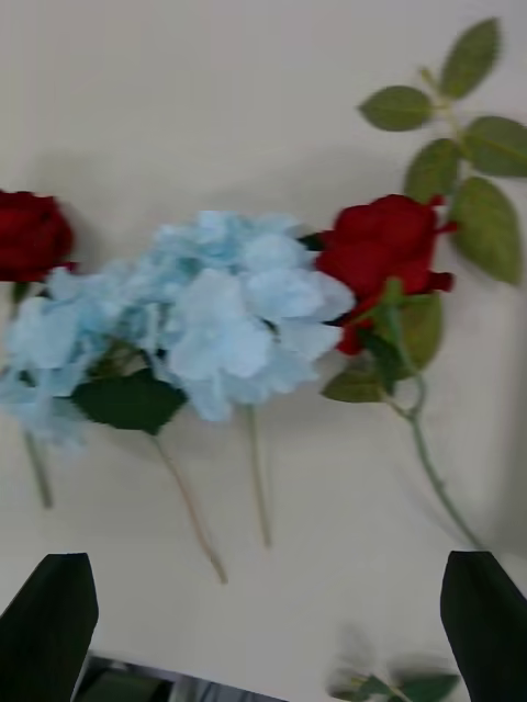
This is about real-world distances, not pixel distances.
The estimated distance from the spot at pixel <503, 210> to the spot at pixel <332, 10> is 0.171 m.
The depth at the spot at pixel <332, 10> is 0.278 m.
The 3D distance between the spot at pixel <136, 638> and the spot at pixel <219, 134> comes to 0.508 m.
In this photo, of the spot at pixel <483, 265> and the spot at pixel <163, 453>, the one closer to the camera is the spot at pixel <483, 265>.
